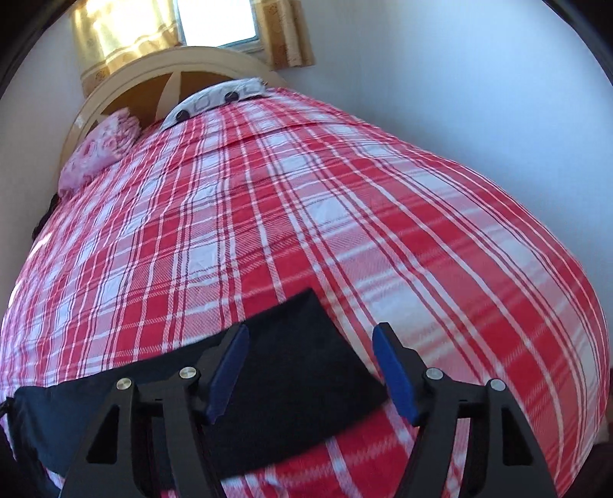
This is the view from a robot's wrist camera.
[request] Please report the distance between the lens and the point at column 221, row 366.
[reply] Maybe 0.078 m.
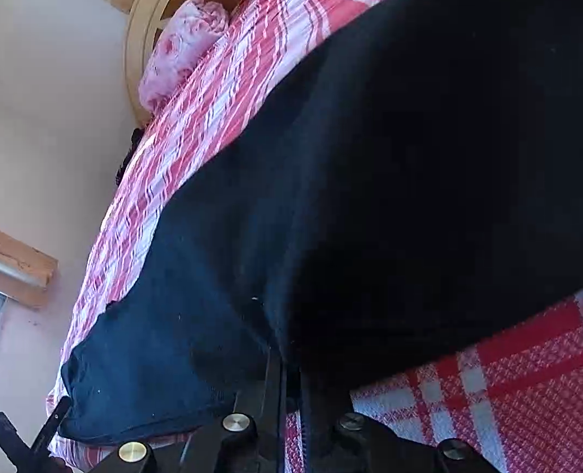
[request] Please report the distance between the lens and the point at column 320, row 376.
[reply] Maybe 0.097 m.
